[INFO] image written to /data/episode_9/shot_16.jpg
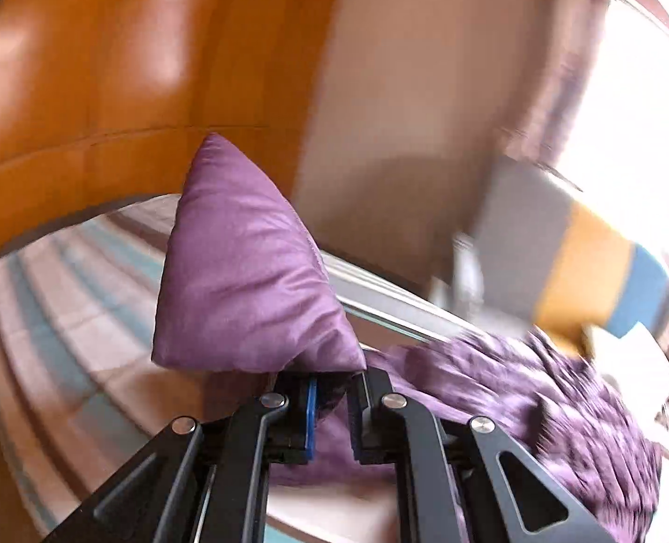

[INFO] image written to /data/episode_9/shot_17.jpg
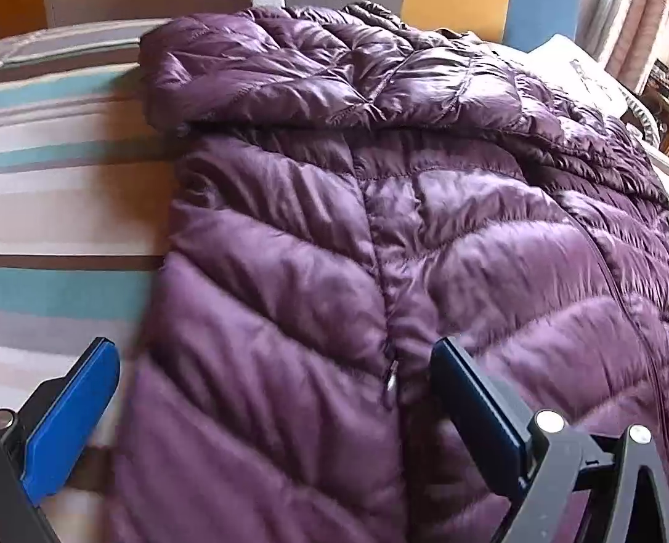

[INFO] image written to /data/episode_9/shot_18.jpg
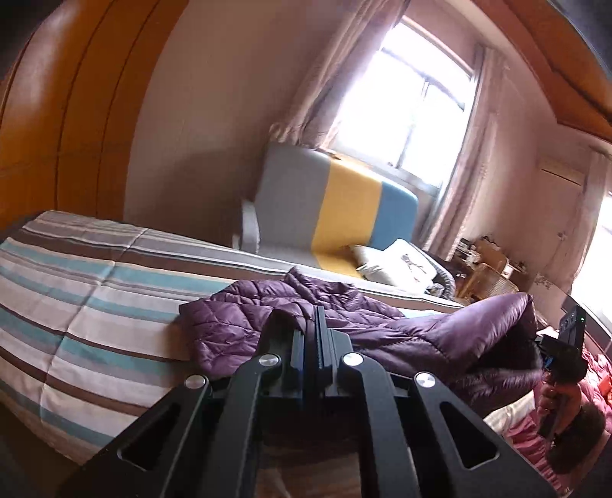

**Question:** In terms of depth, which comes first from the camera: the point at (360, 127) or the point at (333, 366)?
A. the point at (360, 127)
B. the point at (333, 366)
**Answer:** B.

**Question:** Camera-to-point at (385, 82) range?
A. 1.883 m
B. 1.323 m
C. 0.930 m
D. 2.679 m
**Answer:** B.

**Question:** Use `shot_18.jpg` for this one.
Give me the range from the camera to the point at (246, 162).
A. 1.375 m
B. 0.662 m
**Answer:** A.

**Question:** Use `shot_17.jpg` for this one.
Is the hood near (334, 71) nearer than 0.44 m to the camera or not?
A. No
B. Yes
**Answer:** B.

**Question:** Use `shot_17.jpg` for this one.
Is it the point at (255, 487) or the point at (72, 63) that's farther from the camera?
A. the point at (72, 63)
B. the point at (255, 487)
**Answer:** A.

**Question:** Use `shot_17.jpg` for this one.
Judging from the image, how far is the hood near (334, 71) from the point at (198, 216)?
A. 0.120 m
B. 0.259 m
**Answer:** A.

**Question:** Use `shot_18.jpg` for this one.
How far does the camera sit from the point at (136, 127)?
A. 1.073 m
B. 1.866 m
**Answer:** A.

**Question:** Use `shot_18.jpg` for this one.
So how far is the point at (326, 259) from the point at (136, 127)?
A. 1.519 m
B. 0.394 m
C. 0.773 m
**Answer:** A.

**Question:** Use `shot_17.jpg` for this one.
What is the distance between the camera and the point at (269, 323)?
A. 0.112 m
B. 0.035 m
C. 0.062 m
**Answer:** A.

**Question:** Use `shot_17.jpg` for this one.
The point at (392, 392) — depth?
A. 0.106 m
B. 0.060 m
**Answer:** A.

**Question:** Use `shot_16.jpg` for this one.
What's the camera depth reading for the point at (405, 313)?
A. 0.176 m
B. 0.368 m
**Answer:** B.

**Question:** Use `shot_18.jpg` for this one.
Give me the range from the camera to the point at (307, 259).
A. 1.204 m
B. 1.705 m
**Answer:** A.

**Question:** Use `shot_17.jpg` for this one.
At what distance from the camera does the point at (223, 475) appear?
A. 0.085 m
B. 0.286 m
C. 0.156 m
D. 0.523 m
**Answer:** A.

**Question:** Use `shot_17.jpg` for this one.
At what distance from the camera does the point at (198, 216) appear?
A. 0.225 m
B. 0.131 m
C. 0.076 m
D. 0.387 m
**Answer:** B.

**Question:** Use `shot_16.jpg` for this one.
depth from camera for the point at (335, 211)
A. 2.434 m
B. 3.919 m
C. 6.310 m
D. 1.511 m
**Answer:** D.

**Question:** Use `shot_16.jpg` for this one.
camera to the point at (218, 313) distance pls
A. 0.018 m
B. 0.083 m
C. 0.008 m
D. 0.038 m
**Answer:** B.

